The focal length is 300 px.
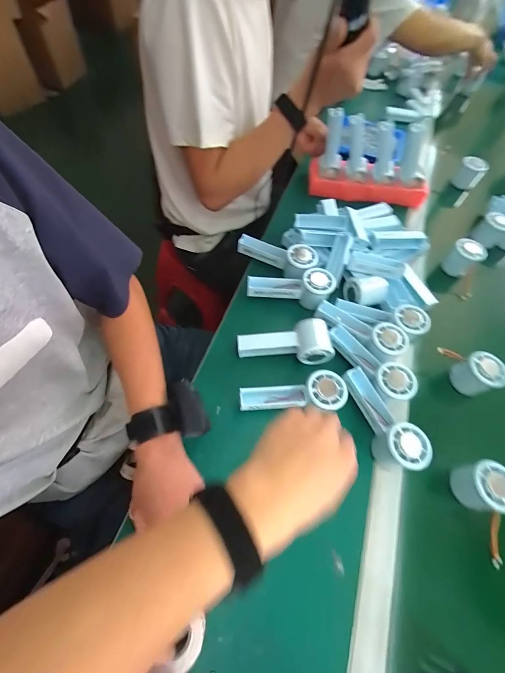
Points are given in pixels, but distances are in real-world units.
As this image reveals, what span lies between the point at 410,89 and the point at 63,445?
58.20 inches

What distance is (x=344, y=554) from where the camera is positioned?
0.377m

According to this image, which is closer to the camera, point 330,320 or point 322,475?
point 322,475

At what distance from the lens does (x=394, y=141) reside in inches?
32.20

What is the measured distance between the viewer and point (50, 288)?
0.892 feet

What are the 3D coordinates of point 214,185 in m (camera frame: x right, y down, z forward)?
(-0.073, -0.287, 0.560)

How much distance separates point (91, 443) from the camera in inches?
16.36

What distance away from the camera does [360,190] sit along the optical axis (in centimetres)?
70.7

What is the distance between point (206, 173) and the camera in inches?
21.54

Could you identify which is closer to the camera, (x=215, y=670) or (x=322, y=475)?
(x=322, y=475)

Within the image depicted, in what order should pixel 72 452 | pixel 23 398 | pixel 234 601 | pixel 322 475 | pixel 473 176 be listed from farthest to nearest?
pixel 473 176 → pixel 72 452 → pixel 234 601 → pixel 23 398 → pixel 322 475

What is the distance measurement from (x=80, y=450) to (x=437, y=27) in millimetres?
1393

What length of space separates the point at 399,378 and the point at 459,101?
140.6cm

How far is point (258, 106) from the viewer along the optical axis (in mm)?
608

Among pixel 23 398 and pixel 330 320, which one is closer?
pixel 23 398

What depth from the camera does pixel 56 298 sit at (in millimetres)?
287

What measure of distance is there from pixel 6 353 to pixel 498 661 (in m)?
0.865

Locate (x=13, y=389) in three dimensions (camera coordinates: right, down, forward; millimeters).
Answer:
(-224, 49, 277)

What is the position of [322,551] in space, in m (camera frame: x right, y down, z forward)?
(0.090, 0.276, 0.380)

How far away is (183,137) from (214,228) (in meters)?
0.243

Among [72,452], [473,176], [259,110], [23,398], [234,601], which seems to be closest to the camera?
[23,398]

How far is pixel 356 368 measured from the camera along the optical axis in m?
0.456

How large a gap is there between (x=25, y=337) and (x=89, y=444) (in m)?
0.222
